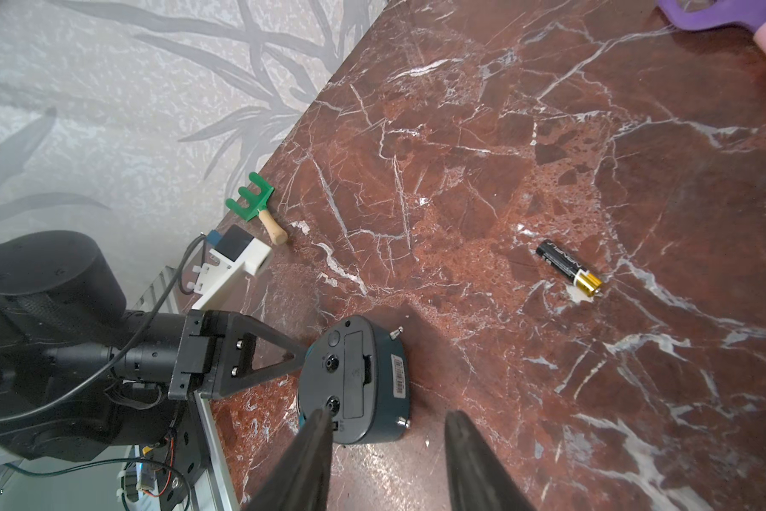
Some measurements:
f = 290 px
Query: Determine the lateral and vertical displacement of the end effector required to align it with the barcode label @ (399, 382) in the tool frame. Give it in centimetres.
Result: You'd move 1.0 centimetres to the right and 9.6 centimetres down.
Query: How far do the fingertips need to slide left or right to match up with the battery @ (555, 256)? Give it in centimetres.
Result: My estimate is 12.8 centimetres to the right.
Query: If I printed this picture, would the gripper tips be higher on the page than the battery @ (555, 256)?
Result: No.
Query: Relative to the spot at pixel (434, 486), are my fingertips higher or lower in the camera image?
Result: In the camera image, the fingertips appear higher than the spot at pixel (434, 486).
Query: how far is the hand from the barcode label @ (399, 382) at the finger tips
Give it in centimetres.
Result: That's about 13.9 centimetres.
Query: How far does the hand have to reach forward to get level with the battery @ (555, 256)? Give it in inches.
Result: 5.3 inches from the fingertips.
